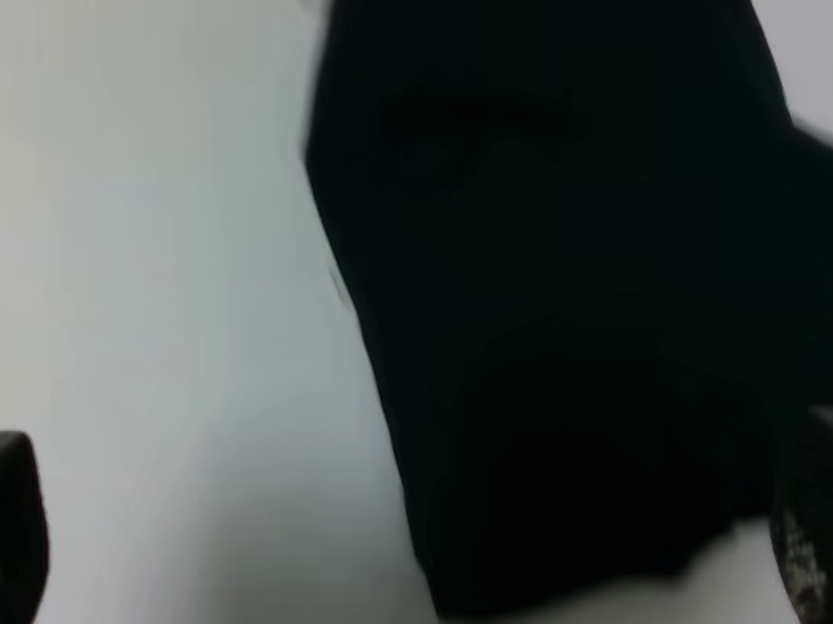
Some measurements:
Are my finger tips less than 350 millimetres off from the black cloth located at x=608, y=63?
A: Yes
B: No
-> A
